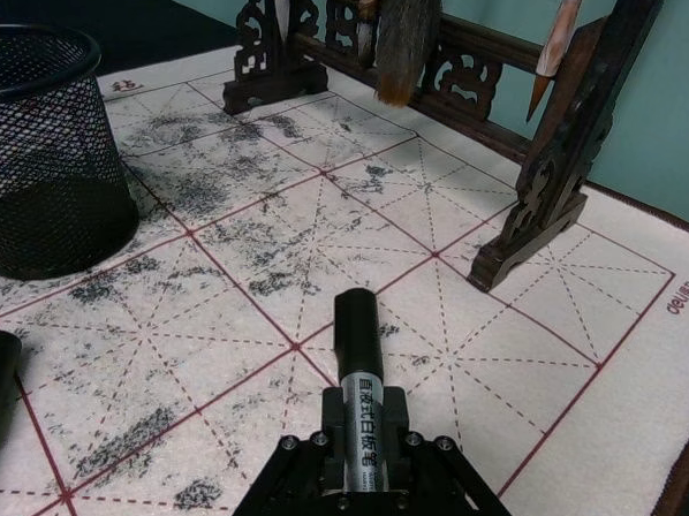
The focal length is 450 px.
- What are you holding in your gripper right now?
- I'm holding a marker with a black cap and a silver-grey barrel with Chinese characters on it.
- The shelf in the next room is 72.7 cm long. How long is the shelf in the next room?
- The shelf in the next room is 72.7 cm long.
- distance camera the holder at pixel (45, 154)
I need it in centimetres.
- around 19.6 cm
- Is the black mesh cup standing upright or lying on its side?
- Standing upright
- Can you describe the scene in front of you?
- A white mat printed with a red grid and dashed guide lines is spread out, with many dark smudges on it. A black mesh cup stands on the left, and a carved dark wooden rack with brushes hanging from it stands at the back. My gripper is in the foreground holding a marker, and the background is teal.
